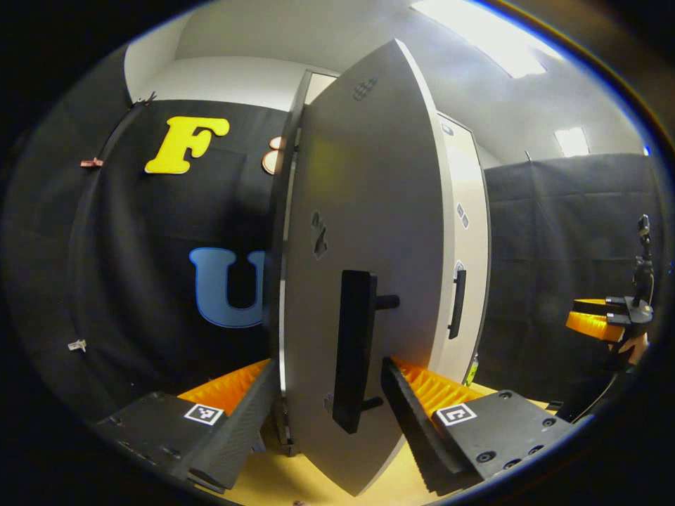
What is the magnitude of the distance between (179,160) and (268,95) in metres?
0.602

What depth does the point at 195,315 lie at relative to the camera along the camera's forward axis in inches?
25.30

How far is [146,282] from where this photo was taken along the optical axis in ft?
1.809

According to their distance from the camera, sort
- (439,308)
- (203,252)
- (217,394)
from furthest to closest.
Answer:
(203,252), (439,308), (217,394)

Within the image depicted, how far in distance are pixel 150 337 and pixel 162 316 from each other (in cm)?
11.8

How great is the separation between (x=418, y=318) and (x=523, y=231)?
4.426ft

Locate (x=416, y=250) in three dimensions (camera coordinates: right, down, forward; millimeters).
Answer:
(56, -2, 151)

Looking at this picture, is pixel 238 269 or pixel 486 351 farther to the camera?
pixel 486 351

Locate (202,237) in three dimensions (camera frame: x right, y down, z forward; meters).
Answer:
(-0.460, -0.064, 0.670)

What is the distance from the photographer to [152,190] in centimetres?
56.0

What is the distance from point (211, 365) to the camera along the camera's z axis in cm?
64.7

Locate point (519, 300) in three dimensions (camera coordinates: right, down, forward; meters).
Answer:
(1.048, 0.299, 0.943)

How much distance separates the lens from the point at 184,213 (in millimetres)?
634

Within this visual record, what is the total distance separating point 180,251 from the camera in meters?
0.625

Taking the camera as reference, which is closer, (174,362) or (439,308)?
(439,308)

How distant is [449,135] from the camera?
1.636 ft

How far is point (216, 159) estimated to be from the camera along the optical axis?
0.690 meters

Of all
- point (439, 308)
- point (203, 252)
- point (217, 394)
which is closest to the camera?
point (217, 394)

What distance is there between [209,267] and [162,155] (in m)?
0.525

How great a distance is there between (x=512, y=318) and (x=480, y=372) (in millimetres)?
435

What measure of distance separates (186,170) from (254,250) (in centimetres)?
43.7

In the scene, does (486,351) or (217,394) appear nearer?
(217,394)

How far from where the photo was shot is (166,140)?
56.2 centimetres
